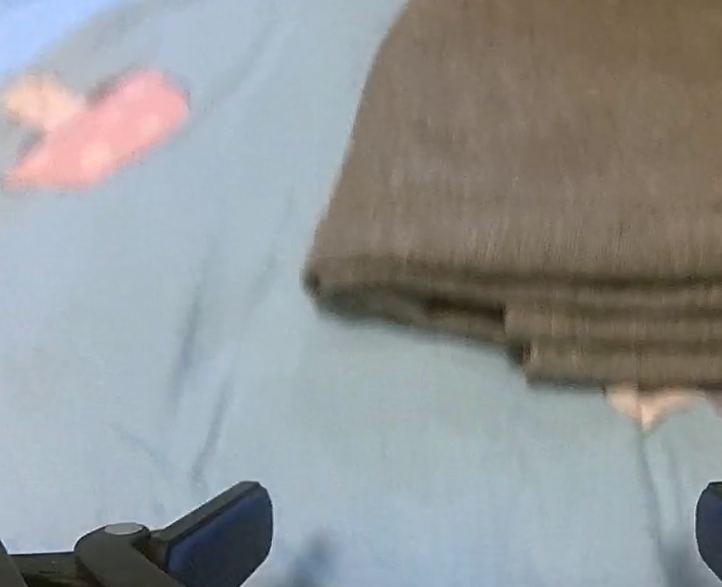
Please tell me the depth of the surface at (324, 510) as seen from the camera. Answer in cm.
21.1 centimeters
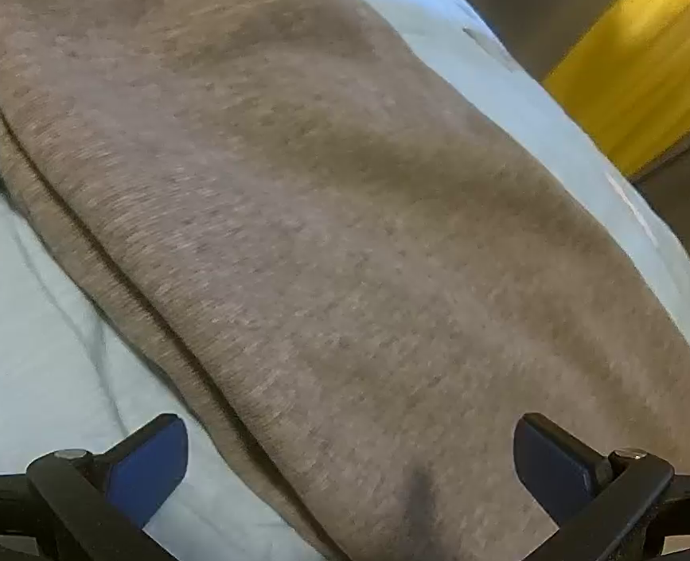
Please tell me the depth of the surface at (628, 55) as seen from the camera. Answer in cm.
103.2 centimeters
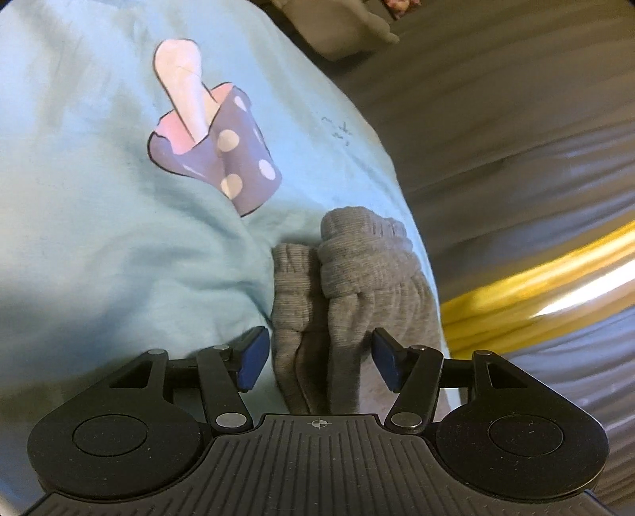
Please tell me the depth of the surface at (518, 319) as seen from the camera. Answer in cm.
98.0 centimeters
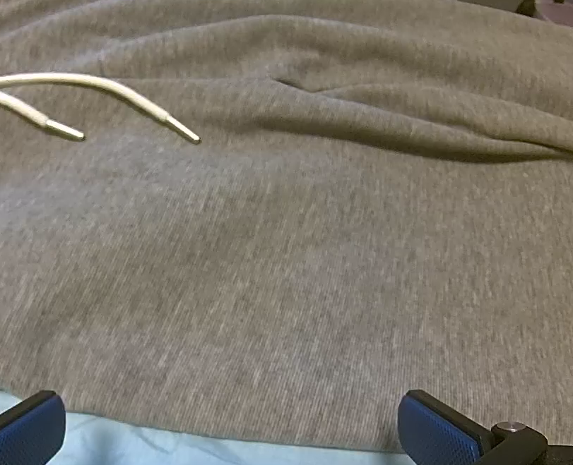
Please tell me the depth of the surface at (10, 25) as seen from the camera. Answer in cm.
35.0 centimeters
